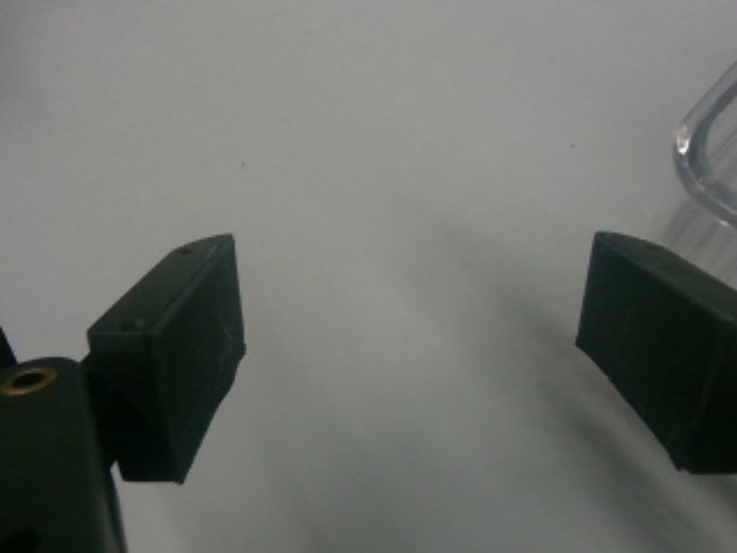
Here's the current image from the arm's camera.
What is the depth value of the spot at pixel (x=383, y=399)?
Answer: Roughly 140 mm
Which has more distance from the camera: the spot at pixel (x=26, y=275) or the spot at pixel (x=567, y=505)?
Answer: The spot at pixel (x=26, y=275)
Give an estimate of the distance between the spot at pixel (x=519, y=471) and the spot at pixel (x=567, y=505).
Answer: Roughly 13 mm
Can you tell how far the spot at pixel (x=233, y=427) is from the camera?
Answer: Roughly 152 mm
Which is at less depth: the spot at pixel (x=305, y=213) or the spot at pixel (x=519, y=471)?
Answer: The spot at pixel (x=519, y=471)
